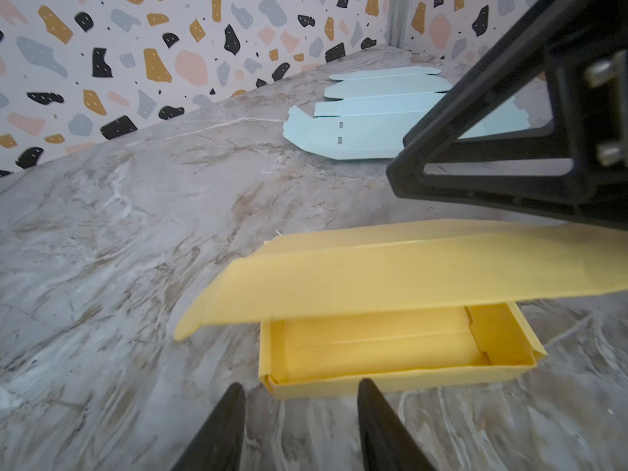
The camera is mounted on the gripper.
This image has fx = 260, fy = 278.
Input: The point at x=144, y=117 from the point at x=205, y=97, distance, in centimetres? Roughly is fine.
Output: 12 cm.
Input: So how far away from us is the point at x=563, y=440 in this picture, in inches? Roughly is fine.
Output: 6 in.
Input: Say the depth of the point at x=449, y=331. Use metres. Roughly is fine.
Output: 0.20 m.
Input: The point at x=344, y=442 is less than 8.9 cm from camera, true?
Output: Nope.
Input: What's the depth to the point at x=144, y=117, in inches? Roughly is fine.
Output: 20 in.
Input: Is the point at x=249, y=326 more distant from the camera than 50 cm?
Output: Nope.
